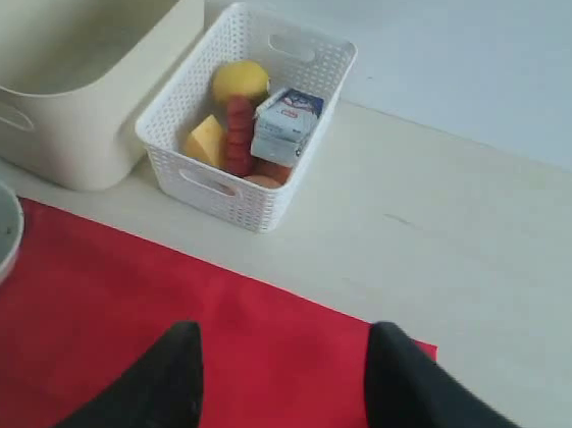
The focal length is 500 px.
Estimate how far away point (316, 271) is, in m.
0.480
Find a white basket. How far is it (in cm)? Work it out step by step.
Pixel: (303, 59)
Opposite edges: (193, 205), (281, 19)
Size in the image = sqrt((281 - 193)^2 + (205 - 19)^2) = 206 px
Real size ≈ 22.0 cm
Distance = focal length * real size / size in the image = 500 * 22.0 / 206 = 53.4 cm
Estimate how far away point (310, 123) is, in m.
0.482
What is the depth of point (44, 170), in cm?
48.2
